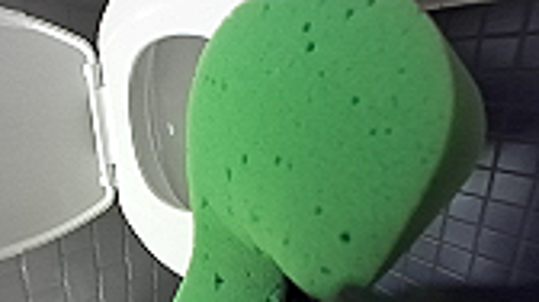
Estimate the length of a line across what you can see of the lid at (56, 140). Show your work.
True size ≈ 32.5 cm
Opposite edges: (56, 27), (56, 236)
Apparent size = 236 - 27 = 209 px
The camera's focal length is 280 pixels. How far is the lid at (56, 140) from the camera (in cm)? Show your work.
Depth = focal length · true size / apparent size = 280 · 32.5 / 209 = 43.5 cm
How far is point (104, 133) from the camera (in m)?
0.461
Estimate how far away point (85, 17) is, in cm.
67.7
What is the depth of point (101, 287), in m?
0.805
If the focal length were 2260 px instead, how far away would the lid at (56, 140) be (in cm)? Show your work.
Depth = focal length · true size / apparent size = 2260 · 32.5 / 209 = 351.4 cm
